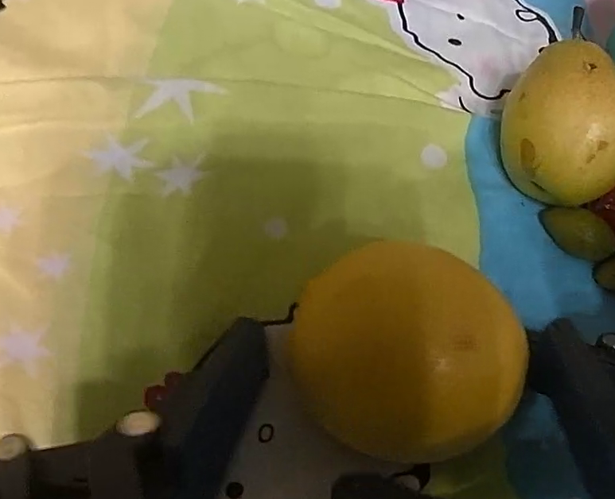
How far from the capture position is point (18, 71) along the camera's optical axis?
0.14m

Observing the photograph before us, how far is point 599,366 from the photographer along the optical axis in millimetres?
87

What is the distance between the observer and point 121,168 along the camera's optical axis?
13.7 cm

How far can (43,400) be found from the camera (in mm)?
108

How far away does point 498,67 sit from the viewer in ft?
0.67

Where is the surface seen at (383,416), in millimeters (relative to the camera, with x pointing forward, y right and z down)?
(96, 14, 35)

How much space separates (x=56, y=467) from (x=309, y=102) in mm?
136

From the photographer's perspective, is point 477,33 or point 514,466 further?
point 477,33

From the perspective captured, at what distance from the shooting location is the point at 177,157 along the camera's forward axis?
0.14 meters

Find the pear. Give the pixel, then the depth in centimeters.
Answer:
(569,128), 14.1 centimeters

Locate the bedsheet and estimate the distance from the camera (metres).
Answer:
[12,176], 0.127 metres

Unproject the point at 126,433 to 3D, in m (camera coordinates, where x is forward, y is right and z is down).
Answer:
(0.081, -0.034, 0.034)

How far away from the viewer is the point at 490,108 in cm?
19.1

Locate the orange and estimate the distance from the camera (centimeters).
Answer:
(407, 350), 9.4 centimeters

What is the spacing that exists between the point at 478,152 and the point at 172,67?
118 mm

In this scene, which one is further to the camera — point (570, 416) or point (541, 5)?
point (541, 5)

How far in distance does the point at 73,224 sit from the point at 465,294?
0.346ft

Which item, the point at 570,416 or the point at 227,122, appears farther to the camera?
the point at 227,122

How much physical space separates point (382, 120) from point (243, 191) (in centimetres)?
6.0

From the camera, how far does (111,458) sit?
7.4 centimetres
